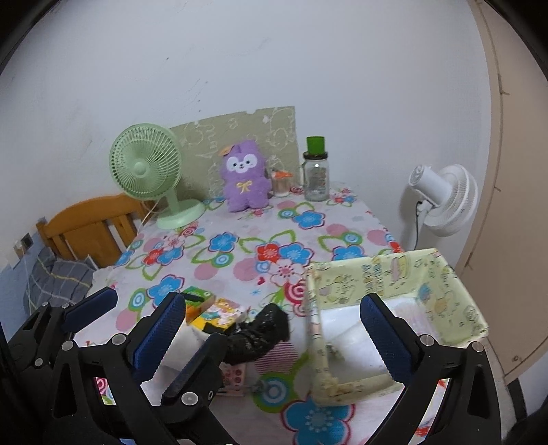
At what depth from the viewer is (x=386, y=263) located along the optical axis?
244 millimetres

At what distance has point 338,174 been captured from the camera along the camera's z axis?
2.345 ft

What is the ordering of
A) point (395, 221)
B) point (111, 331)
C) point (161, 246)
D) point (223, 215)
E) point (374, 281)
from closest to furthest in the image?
point (374, 281) → point (111, 331) → point (161, 246) → point (223, 215) → point (395, 221)

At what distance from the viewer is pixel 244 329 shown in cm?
26.3

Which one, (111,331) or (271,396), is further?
(111,331)

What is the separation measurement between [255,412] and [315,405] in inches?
2.81

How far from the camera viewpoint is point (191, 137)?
2.021 ft

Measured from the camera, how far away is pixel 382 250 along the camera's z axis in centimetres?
39.6

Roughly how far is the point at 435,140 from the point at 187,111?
37.95 inches

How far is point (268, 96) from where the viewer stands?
562 mm

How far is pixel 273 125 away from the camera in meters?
0.618

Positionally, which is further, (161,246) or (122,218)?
(122,218)

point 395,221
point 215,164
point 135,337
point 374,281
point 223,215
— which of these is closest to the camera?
point 135,337

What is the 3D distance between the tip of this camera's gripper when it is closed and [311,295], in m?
0.095

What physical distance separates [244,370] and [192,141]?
2.195 ft

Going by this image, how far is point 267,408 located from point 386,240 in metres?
0.399

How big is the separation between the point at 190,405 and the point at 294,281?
31.9 cm

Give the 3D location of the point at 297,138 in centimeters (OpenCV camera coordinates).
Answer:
(8.2, -31.7, 64.5)

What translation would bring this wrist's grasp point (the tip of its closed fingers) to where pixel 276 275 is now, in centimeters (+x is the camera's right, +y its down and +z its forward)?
(0.7, 3.8, 25.1)

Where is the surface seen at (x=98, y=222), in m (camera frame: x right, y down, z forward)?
(-0.781, -0.054, 0.713)

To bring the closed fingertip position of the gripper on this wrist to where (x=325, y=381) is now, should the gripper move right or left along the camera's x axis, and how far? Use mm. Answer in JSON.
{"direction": "right", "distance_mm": 41}

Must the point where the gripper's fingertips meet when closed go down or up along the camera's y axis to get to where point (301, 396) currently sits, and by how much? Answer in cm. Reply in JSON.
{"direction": "down", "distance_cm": 15.8}

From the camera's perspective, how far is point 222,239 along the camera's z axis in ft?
1.649

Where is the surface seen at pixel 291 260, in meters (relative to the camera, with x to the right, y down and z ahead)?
(0.038, 0.050, 0.412)

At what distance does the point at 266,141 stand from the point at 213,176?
221 millimetres

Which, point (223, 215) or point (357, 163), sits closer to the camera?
point (223, 215)

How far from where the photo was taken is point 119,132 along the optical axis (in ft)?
1.838
